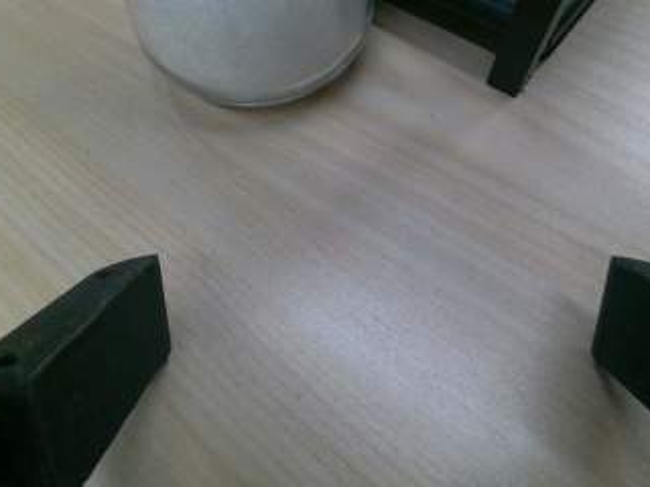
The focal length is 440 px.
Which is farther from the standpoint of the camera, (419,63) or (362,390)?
(419,63)

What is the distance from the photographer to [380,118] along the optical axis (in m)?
0.169

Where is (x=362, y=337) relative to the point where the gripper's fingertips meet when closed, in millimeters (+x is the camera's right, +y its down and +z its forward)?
(-1, 20, 20)

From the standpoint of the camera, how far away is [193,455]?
0.120 metres

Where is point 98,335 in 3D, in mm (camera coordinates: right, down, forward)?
(-38, 15, 74)

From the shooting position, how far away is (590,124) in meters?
0.165

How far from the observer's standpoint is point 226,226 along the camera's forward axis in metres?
0.151

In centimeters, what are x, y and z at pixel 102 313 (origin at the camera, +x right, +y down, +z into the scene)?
(-3.8, 1.2, 7.6)

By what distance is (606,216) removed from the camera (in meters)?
0.147

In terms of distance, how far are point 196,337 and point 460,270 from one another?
3.34 inches

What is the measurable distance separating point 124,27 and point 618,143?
0.689 feet

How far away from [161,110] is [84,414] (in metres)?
0.133

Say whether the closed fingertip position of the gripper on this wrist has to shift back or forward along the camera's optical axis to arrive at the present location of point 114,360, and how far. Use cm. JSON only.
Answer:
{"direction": "back", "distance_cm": 3.2}

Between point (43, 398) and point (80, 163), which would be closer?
point (43, 398)

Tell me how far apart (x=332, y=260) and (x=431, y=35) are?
114 millimetres

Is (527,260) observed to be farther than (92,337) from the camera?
Yes

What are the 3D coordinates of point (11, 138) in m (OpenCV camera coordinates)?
(-0.119, -0.040, 0.171)

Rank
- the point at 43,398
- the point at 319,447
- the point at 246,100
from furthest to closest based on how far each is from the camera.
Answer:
the point at 246,100 > the point at 319,447 > the point at 43,398

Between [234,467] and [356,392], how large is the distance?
0.125ft

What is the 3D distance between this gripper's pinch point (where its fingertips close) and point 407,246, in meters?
0.037

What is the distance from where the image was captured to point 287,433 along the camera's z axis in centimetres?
12.1

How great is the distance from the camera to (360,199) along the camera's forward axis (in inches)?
6.04

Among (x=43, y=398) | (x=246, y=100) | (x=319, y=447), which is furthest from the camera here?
(x=246, y=100)

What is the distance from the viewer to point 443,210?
5.93 inches

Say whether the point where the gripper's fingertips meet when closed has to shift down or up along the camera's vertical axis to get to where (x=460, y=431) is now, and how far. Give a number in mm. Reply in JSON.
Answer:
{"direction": "down", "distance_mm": 43}

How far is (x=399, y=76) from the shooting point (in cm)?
17.9

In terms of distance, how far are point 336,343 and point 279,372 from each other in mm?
18
